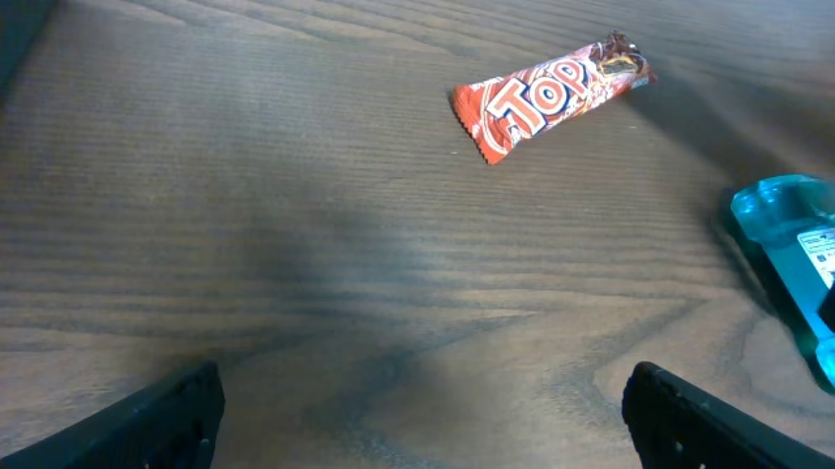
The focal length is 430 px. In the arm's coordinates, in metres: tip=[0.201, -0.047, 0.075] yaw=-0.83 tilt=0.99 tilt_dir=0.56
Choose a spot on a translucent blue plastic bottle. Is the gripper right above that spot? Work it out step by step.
Translucent blue plastic bottle: pixel (784, 207)
Where the gripper would land: (360, 421)
Offset right in the picture ~ 0.244 m
Offset up in the picture ~ 0.123 m
Picture right, in the arm's axes = (cos(yaw), sin(yaw)) = (cos(-0.83), sin(-0.83)) = (0.675, -0.738)
Picture up, in the arm's axes = (-sin(yaw), cos(yaw)) = (0.738, 0.675)
Move = offset right * picture right + offset up * picture up = 0.244 * (0.675, -0.738) + 0.123 * (0.738, 0.675) = (0.255, -0.097) m
New position = tip + move = (0.201, -0.047) + (0.255, -0.097) = (0.456, -0.144) m
Length of the move = sqrt(0.255**2 + (-0.097)**2) = 0.273 m
Lined up (within 0.02 m)? 0.273 >= 0.02, so no
